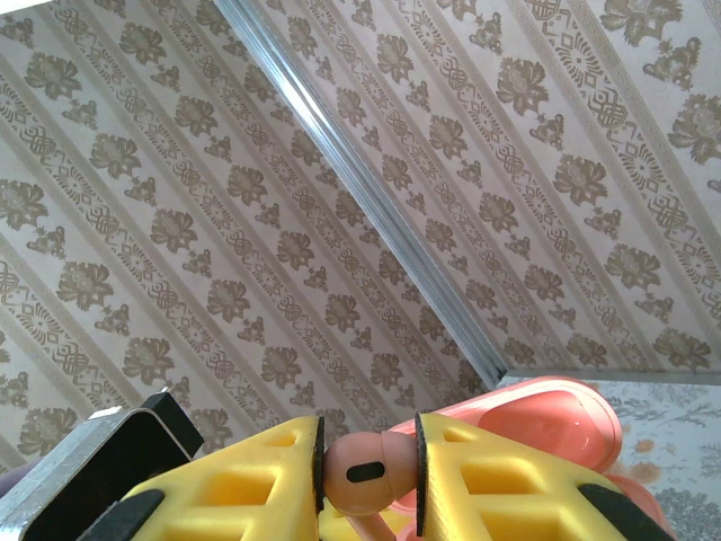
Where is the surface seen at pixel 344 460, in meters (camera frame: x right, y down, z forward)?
(-0.004, 0.037, 0.084)

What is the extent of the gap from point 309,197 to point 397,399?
39.5 centimetres

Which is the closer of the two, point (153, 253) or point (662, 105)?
point (662, 105)

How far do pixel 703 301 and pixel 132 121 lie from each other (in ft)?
2.692

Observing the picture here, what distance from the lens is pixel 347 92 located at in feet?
2.401

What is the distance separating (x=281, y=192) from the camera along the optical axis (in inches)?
29.98

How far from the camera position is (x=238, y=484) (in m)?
0.071

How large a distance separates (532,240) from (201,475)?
649 millimetres

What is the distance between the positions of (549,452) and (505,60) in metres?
0.525

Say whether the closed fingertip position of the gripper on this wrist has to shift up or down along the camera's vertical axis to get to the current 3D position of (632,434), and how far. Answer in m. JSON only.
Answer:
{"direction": "down", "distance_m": 0.169}

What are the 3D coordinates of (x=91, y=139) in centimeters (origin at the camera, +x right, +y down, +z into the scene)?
(-39.8, -19.1, 63.7)

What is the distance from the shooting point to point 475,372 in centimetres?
88.8

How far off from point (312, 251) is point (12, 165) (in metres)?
0.439

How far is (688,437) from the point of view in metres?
0.491

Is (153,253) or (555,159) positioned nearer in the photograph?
(555,159)

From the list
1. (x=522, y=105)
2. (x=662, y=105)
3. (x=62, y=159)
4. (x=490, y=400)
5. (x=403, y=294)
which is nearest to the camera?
(x=490, y=400)

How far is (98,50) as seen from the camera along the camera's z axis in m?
0.662

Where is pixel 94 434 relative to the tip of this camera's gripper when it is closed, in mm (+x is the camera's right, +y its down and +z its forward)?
(-77, 11, 29)

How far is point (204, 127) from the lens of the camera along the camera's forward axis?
0.718 meters

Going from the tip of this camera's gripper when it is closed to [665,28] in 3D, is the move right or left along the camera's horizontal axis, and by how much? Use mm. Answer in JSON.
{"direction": "right", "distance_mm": 273}

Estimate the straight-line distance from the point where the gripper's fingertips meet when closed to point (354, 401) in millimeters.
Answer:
691

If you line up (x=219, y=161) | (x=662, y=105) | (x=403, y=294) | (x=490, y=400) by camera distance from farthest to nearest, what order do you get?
1. (x=403, y=294)
2. (x=219, y=161)
3. (x=662, y=105)
4. (x=490, y=400)

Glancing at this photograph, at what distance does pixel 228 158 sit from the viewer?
2.388ft

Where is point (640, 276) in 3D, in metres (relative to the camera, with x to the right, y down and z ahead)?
(0.356, 0.008, 0.561)

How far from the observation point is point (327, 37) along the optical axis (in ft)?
2.257
